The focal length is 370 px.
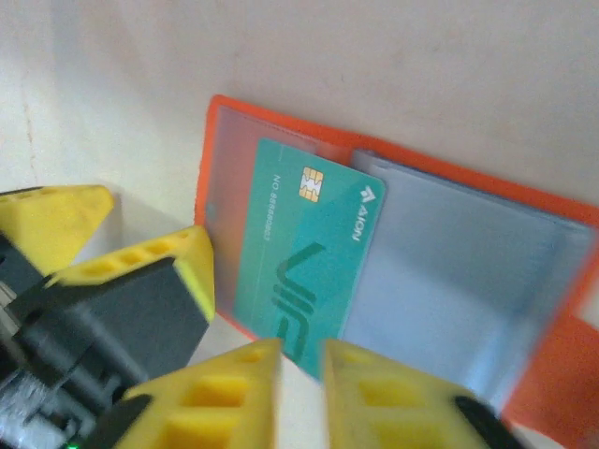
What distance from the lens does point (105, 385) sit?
0.406ft

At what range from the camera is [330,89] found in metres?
0.132

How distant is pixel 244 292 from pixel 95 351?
68 millimetres

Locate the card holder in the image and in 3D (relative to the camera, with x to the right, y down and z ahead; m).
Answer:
(524,281), at (0.065, 0.016, 0.104)

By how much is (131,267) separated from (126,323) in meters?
0.019

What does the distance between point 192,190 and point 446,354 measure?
0.138m

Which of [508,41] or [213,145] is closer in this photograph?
[508,41]

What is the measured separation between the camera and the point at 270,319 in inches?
6.46

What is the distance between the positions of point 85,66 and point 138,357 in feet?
0.631

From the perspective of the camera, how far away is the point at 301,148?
140 millimetres

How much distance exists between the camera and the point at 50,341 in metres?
0.105

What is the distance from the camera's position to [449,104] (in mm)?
110

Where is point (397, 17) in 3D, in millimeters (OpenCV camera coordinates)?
(31, -65, 114)

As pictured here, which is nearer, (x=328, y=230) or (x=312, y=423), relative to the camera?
(x=328, y=230)

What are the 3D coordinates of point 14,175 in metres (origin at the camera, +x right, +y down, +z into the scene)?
(-0.262, -0.046, 0.337)

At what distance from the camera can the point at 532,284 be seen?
0.103m

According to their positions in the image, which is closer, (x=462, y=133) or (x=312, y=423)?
(x=462, y=133)

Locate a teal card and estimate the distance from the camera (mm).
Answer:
(309, 253), 145 mm

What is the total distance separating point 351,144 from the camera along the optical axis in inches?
5.14
